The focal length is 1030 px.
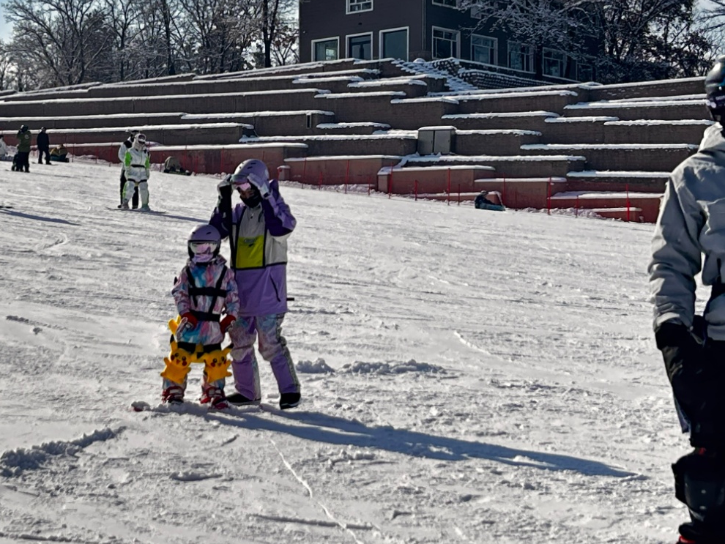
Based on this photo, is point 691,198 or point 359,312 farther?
point 359,312

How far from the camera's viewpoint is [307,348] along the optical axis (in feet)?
27.4

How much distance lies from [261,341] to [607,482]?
7.35 ft

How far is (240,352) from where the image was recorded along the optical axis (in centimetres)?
634

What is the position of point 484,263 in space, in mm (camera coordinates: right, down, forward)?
(1758, -141, 15403)

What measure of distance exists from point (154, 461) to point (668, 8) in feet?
165

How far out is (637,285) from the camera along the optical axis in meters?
13.9

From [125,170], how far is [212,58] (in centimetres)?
4852

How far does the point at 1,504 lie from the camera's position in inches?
169

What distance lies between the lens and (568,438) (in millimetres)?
5924

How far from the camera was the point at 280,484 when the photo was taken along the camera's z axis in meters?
4.80

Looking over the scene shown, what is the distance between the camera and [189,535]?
4.05 m

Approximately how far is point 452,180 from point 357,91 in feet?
29.6

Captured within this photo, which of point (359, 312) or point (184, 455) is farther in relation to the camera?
point (359, 312)

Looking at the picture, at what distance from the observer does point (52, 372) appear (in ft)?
23.1

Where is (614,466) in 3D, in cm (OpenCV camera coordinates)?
(124, 96, 537)

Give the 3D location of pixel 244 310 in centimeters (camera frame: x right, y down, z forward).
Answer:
(-71, 23, 621)

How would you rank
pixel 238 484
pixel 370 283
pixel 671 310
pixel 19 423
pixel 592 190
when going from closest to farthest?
pixel 671 310
pixel 238 484
pixel 19 423
pixel 370 283
pixel 592 190

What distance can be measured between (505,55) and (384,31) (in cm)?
722

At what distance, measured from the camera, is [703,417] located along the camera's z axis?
3112mm

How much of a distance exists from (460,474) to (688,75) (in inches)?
1826

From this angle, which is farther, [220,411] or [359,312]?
[359,312]

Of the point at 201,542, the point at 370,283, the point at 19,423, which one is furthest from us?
the point at 370,283
